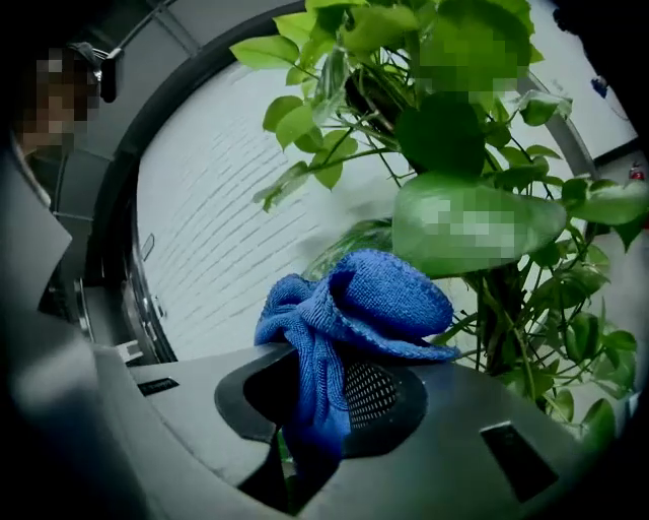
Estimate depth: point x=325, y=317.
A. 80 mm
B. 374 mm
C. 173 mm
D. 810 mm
A
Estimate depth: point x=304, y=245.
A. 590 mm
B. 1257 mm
A
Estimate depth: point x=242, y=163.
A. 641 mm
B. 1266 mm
A
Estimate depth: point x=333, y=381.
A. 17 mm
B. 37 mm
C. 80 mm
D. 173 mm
C
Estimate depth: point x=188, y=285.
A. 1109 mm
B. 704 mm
B
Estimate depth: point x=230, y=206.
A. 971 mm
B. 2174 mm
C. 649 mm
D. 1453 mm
C
